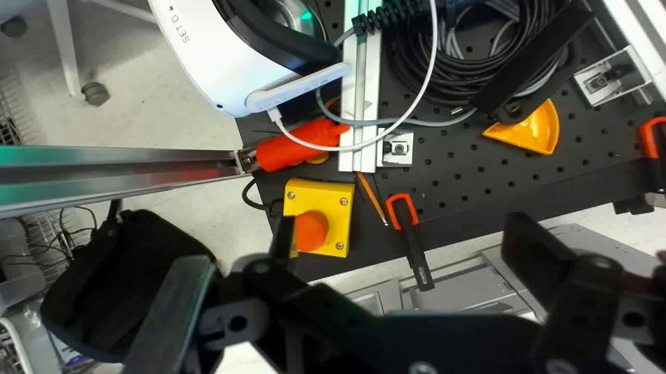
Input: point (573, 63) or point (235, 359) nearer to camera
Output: point (573, 63)
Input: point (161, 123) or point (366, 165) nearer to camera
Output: point (366, 165)
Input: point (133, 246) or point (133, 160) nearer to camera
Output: point (133, 160)
